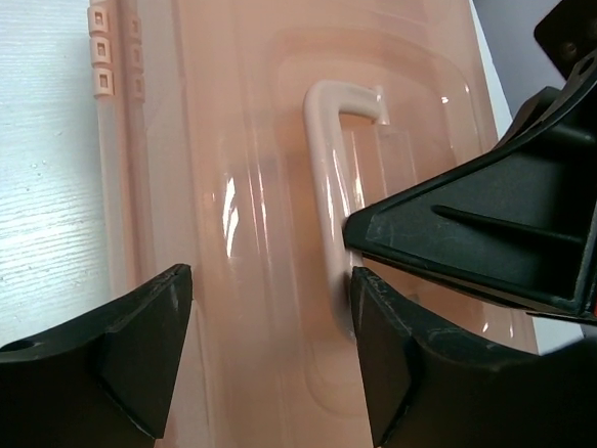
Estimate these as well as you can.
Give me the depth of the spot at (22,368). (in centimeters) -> 5.4 cm
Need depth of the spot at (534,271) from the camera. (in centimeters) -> 14.5 cm
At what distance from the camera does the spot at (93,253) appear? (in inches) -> 12.2 in
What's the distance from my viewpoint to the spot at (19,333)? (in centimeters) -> 27.6 cm
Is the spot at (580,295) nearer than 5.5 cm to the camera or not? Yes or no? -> no
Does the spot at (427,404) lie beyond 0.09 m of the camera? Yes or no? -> no
